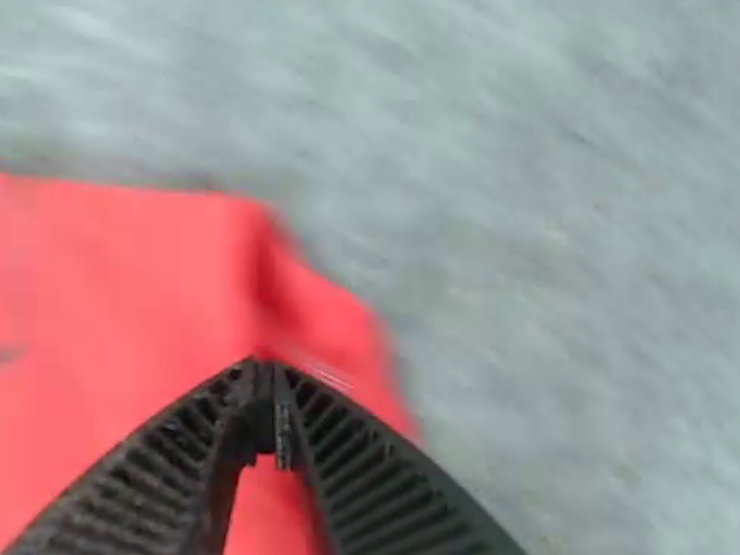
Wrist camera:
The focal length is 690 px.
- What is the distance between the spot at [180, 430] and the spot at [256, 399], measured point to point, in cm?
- 1.7 cm.
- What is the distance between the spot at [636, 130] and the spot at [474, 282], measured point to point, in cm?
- 5.6 cm.
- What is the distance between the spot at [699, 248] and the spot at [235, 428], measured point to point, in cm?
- 13.8 cm.
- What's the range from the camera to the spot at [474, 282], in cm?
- 18.0 cm.
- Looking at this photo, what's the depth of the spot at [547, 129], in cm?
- 17.8 cm.
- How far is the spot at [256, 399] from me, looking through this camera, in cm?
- 12.0 cm.
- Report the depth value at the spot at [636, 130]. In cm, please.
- 18.2 cm.
